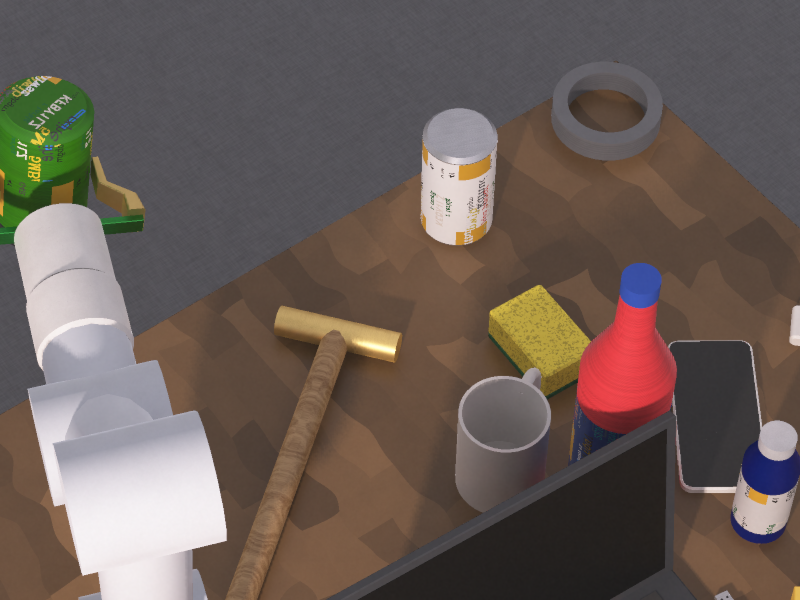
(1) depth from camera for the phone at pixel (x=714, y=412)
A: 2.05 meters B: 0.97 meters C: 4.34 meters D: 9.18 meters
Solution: A
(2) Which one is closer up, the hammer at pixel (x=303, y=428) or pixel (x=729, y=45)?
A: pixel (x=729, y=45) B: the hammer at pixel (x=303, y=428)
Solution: B
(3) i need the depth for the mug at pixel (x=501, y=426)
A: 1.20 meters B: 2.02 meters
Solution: B
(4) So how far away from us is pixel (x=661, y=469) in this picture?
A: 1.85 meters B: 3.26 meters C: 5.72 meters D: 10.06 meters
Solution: A
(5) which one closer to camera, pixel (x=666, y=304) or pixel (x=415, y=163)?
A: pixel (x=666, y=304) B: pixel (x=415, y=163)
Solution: A
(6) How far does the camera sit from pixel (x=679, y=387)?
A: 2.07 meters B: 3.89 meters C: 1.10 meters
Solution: A
